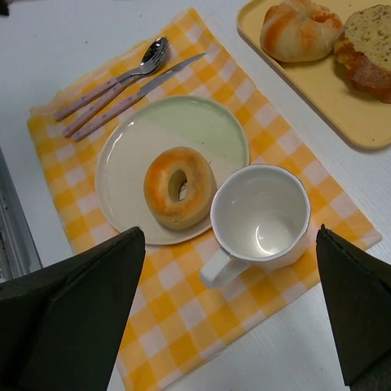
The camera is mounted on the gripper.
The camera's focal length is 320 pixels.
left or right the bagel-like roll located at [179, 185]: left
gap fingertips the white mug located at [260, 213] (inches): 7.5
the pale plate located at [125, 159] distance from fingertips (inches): 13.1
